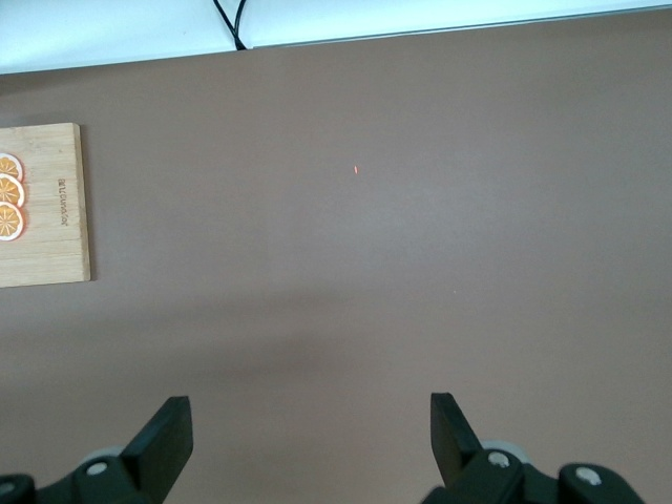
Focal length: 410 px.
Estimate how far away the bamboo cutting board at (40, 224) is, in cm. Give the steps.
Real size ~ 23.6 cm
Endpoints: (34, 126), (45, 283)
Size in pixels = sqrt((45 - 34)**2 + (283 - 126)**2) = 157 px
Depth = focal length * real size / size in pixels = 410 * 23.6 / 157 = 61.6 cm
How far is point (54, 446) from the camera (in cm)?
62.8
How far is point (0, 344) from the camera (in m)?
0.628
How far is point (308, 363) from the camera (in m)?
0.609
